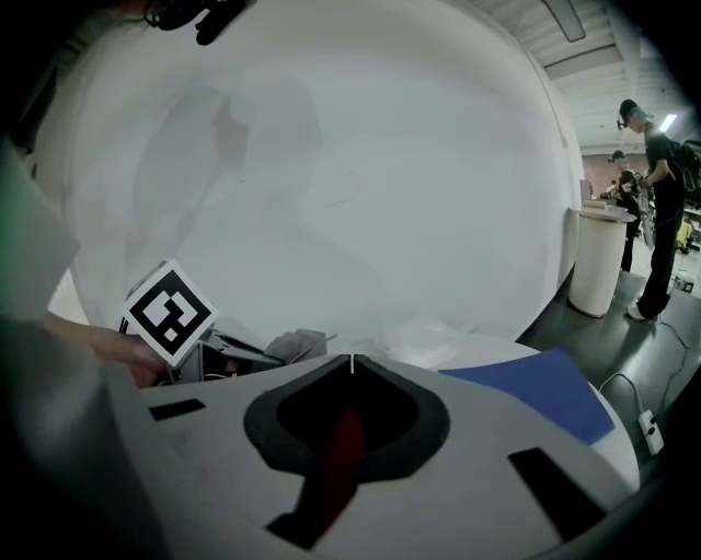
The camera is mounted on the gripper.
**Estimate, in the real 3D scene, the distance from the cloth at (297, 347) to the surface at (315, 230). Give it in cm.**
Around 21.4 centimeters

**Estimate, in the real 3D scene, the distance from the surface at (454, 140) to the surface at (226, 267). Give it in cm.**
Around 63.9 centimeters

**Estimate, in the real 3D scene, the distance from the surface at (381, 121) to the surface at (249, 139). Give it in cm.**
Around 28.0 centimeters

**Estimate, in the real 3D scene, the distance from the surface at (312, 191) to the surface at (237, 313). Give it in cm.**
Around 29.9 centimeters

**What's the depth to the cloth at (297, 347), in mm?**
Around 219 millimeters

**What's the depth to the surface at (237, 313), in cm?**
Around 31.4 centimeters

